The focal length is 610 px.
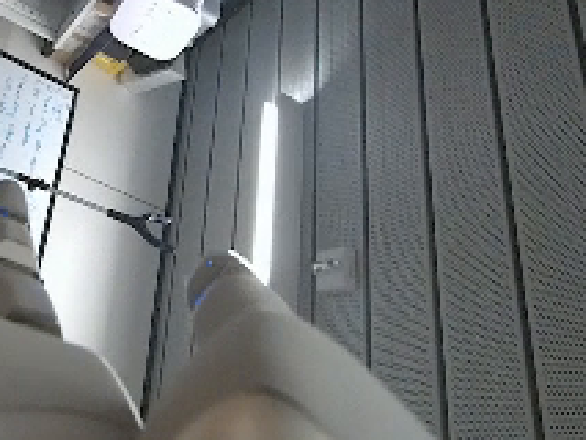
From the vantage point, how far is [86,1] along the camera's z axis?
225.1cm

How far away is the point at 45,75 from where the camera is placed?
2.266 meters

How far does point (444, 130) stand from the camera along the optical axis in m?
1.968

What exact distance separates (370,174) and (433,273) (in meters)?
0.381

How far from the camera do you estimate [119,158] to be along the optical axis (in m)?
2.765

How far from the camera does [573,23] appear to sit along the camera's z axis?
1.813 m

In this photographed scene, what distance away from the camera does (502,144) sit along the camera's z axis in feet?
6.027

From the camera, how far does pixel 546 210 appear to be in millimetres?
1709

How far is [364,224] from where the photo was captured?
2.055 meters

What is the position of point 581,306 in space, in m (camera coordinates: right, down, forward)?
(0.532, 0.150, 1.592)

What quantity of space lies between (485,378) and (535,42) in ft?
2.597

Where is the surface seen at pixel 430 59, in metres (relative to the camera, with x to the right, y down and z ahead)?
(0.371, -0.455, 2.093)

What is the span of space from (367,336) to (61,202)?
4.292ft

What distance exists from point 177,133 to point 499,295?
5.628 ft

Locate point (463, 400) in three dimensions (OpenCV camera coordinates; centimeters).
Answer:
(33.8, 37.0, 169.3)

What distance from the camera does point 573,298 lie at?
1.607m
